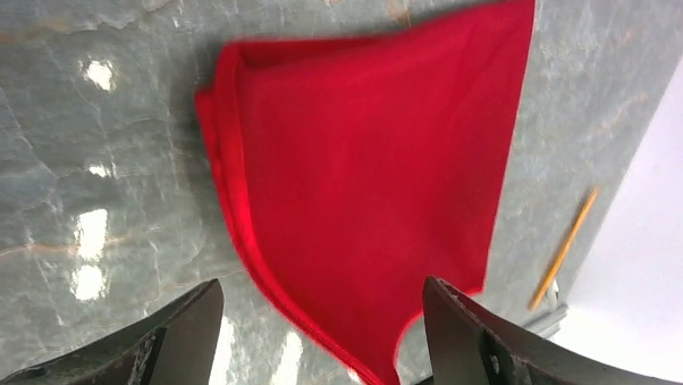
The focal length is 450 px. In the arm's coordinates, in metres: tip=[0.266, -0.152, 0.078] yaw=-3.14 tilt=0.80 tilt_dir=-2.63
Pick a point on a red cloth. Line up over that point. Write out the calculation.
Red cloth: pixel (359, 150)
Where the gripper would land: (221, 222)
Offset right in the image ≈ 0.081 m
Offset up in the image ≈ 0.014 m
Image right, in the arm's axes = (cos(yaw), sin(yaw)) = (cos(-3.14), sin(-3.14)) = (-1.000, -0.002)
Image up, in the arm's axes = (-sin(yaw), cos(yaw)) = (0.002, -1.000)
Move = offset right * image right + offset up * image up = 0.081 * (-1.000, -0.002) + 0.014 * (0.002, -1.000) = (-0.081, -0.014) m
Target = tip + move = (0.266, -0.152) + (-0.081, -0.014) = (0.185, -0.166) m
Length of the move = sqrt((-0.081)^2 + (-0.014)^2) = 0.082 m
Lined up to begin with (within 0.02 m)? 0.082 >= 0.02, so no
